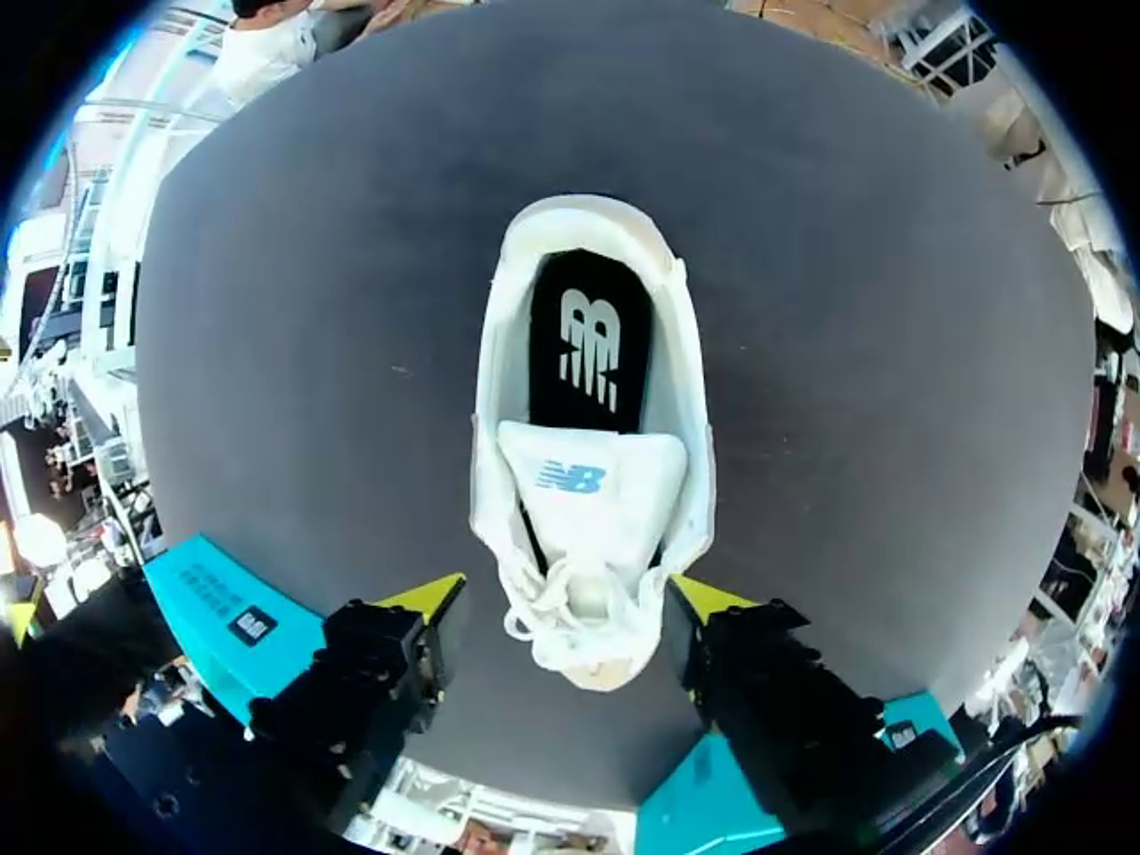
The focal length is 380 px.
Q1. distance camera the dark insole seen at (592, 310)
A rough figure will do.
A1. 17cm

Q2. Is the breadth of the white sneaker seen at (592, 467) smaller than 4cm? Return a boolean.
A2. false

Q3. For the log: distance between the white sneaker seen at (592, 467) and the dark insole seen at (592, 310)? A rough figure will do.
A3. 8cm

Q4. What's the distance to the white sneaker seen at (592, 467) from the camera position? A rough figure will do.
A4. 13cm

